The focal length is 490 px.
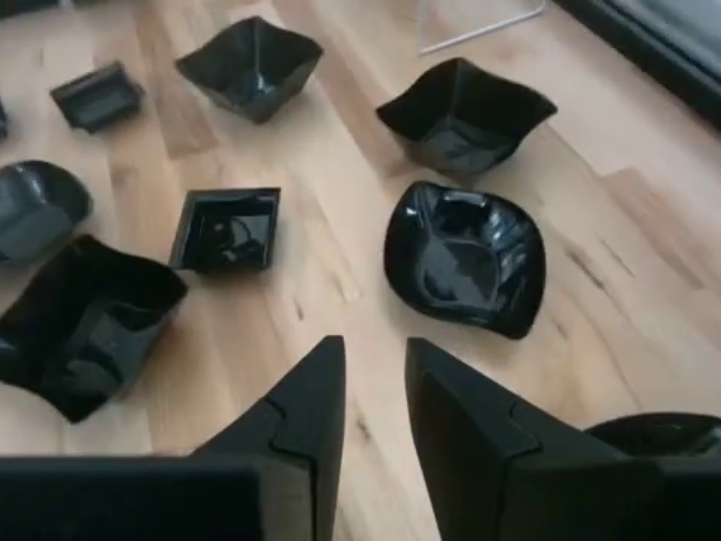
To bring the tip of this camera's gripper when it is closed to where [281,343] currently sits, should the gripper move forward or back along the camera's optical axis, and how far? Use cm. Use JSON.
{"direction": "forward", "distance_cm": 16.0}

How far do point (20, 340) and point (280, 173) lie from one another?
188 mm

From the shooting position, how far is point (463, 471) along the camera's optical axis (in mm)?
74

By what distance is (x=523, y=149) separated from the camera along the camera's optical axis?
34.5cm

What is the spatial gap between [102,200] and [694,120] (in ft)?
1.375

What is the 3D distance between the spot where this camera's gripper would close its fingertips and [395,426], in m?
0.147

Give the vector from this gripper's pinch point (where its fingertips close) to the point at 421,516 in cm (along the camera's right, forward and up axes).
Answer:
(2.4, 11.2, -9.2)

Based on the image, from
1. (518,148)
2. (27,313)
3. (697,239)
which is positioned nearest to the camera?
(27,313)

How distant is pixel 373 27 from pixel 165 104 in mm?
194

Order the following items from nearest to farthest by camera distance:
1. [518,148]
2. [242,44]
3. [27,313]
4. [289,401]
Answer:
[289,401]
[27,313]
[518,148]
[242,44]

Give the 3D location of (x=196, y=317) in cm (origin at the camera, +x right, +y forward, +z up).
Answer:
(-9.6, 27.9, -2.8)

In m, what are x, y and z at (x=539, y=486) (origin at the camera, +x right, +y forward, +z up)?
(0.019, 0.053, -0.023)

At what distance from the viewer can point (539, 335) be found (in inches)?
10.57

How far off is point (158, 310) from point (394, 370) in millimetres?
136

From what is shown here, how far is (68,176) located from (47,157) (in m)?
0.068

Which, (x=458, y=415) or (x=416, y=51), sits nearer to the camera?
(x=458, y=415)

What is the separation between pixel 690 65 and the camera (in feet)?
1.185

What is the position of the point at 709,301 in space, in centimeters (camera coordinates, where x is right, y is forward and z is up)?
(19.1, 27.7, -1.7)

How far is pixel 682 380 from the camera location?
253mm

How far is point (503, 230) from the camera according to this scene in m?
0.281

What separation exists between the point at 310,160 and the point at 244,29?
0.130 meters

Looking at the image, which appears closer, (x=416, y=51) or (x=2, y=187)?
(x=2, y=187)

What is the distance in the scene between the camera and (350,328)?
274mm

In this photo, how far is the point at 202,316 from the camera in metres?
0.280

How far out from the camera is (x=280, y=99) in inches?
14.57

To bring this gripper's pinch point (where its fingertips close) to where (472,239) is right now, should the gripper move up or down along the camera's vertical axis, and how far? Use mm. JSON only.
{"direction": "up", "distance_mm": 36}

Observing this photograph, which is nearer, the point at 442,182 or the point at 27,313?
the point at 27,313
